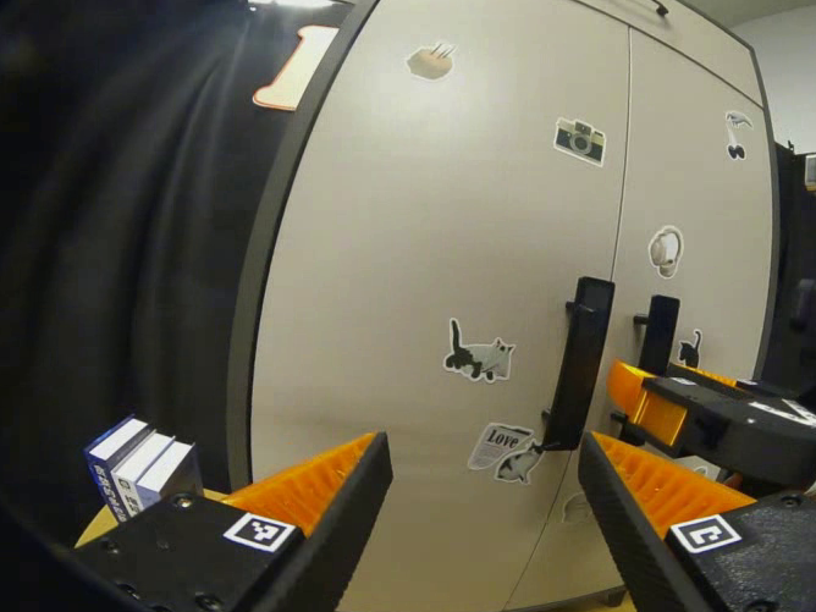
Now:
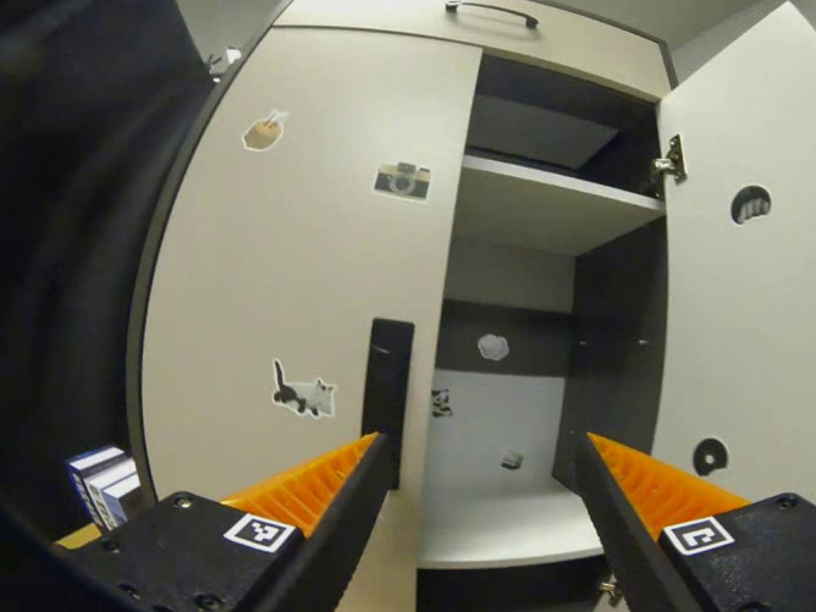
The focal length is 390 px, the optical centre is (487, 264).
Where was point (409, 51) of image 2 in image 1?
[566, 13]
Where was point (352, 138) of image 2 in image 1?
[524, 87]
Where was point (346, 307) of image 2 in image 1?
[530, 263]
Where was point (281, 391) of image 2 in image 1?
[456, 354]
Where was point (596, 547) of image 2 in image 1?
hidden
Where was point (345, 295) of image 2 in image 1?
[529, 250]
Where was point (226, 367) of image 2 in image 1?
[388, 327]
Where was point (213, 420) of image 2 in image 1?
[361, 393]
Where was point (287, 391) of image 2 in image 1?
[463, 354]
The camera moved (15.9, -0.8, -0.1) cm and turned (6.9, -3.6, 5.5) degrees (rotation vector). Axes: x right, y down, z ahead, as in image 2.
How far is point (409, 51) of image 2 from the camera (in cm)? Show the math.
In image 1: (566, 13)
Lens distortion: too large to triangulate
Depth by eye ≈ 35.3 cm
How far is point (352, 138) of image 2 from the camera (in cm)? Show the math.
In image 1: (524, 87)
Lens distortion: too large to triangulate
Depth by eye ≈ 31.4 cm
